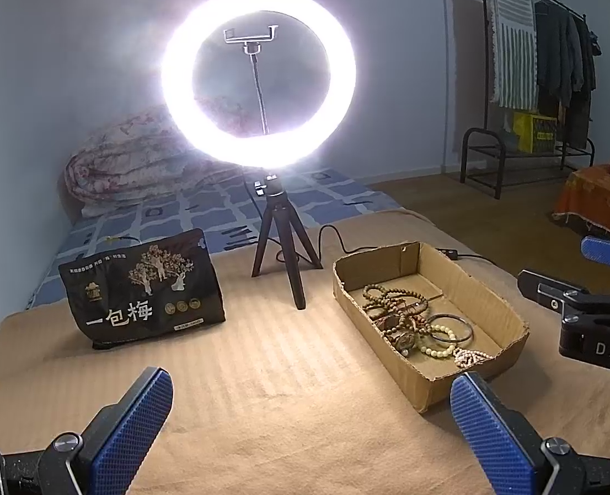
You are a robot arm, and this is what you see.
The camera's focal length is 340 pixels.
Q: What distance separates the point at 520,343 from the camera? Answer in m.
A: The camera is separated from the point at 520,343 by 0.331 m.
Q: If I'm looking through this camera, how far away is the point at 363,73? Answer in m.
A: From where the picture was taken, the point at 363,73 is about 1.743 m away.
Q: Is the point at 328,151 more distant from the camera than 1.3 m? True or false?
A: true
